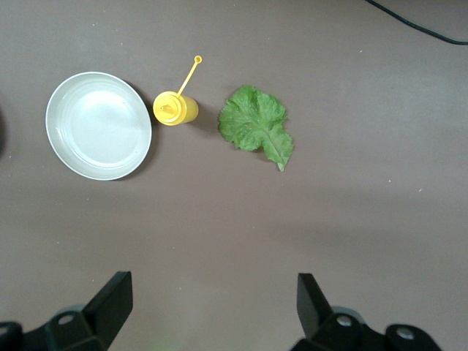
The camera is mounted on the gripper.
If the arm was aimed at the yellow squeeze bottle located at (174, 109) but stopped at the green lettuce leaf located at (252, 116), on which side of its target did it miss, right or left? Right.
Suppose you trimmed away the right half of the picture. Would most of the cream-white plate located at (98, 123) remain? Yes.
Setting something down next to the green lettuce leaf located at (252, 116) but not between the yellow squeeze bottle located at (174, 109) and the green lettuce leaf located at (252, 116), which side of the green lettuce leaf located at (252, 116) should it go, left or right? Right.
